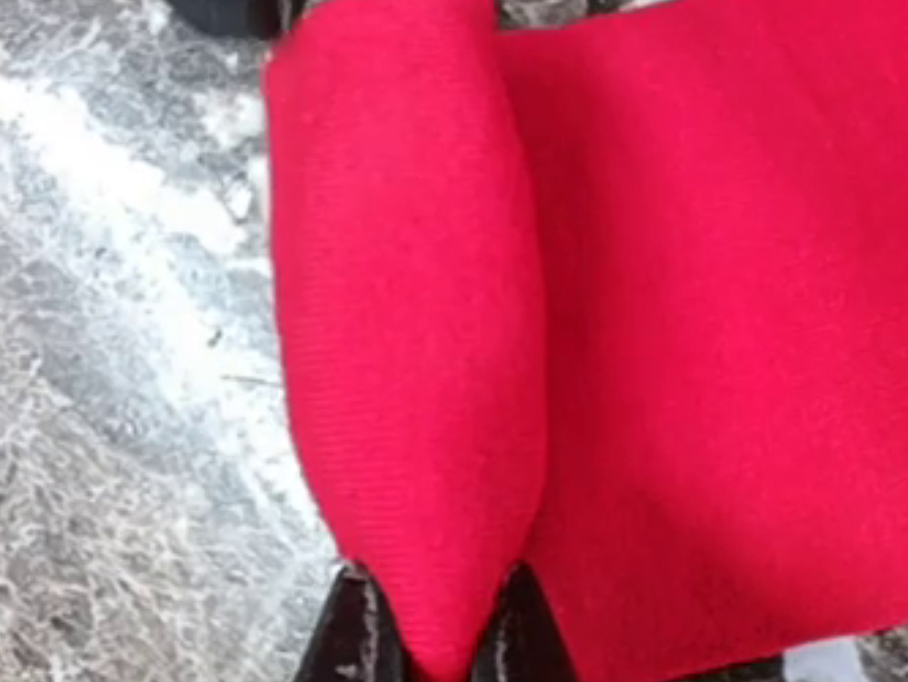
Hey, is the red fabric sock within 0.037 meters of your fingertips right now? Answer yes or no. no
